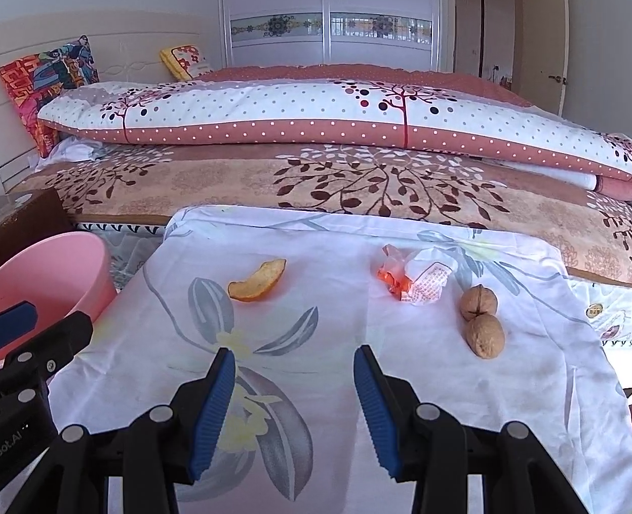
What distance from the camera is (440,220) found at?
382 millimetres

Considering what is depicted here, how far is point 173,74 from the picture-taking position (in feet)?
4.424

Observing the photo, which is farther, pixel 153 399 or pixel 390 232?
pixel 390 232

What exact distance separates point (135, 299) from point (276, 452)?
198 mm

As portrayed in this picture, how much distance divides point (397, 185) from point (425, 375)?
0.297m

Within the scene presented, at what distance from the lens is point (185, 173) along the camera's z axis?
492 mm

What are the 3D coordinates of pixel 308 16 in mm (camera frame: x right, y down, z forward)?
(-22, -1905, 1933)

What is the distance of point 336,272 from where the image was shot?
0.984 ft

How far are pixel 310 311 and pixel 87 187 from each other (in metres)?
0.552

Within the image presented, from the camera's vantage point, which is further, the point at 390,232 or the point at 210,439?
the point at 390,232

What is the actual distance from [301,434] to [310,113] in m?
0.529

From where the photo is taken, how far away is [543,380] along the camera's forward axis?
18.8cm

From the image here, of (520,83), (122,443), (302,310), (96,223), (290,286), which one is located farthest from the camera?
(520,83)

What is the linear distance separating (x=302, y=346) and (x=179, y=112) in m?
0.577

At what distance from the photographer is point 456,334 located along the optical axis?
0.777ft

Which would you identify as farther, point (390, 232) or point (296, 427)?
point (390, 232)

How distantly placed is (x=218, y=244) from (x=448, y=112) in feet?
1.540

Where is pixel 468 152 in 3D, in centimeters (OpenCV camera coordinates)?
(29.6, -20.4, 53.1)

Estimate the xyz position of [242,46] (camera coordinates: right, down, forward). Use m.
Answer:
(-0.581, -1.796, 2.152)

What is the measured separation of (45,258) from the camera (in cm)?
30.2

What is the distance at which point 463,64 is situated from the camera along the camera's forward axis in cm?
261.4

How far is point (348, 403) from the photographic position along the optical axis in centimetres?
19.2

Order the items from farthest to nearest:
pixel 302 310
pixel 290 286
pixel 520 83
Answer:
1. pixel 520 83
2. pixel 290 286
3. pixel 302 310
